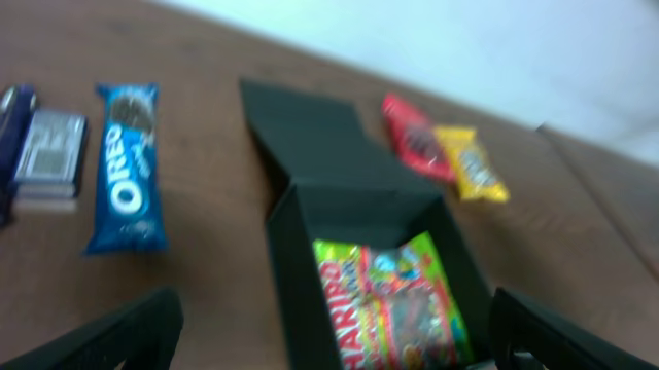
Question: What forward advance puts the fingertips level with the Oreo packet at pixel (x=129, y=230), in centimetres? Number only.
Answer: 14.1

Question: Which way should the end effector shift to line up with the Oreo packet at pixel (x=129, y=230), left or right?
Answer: left

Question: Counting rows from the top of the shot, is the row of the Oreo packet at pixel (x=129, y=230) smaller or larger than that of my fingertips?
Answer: smaller

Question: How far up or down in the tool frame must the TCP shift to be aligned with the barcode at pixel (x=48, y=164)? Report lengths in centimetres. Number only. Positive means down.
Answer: 2.9

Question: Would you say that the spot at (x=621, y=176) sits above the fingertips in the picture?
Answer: yes

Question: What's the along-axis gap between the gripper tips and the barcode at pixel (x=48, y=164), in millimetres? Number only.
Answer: 172

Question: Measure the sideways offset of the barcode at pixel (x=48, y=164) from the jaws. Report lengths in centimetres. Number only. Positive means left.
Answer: 22.5

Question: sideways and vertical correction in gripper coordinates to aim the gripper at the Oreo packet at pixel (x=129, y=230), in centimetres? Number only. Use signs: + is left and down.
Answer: 15.5, 7.1

